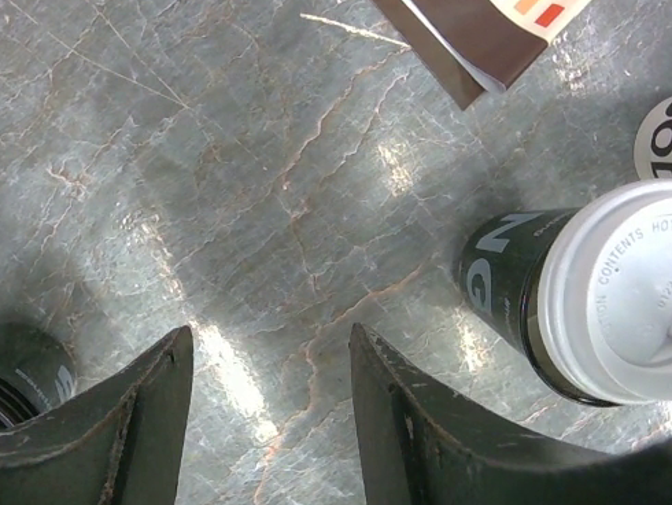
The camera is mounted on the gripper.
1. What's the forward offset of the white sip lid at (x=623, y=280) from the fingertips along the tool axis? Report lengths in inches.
1.7 inches.
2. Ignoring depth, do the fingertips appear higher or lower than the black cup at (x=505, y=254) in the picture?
Lower.
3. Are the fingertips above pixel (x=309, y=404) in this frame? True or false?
True.
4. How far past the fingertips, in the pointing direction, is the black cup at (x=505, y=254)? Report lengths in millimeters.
78 millimeters.
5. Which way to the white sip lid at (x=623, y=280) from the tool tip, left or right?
Right.
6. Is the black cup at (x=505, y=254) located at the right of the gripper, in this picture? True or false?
True.
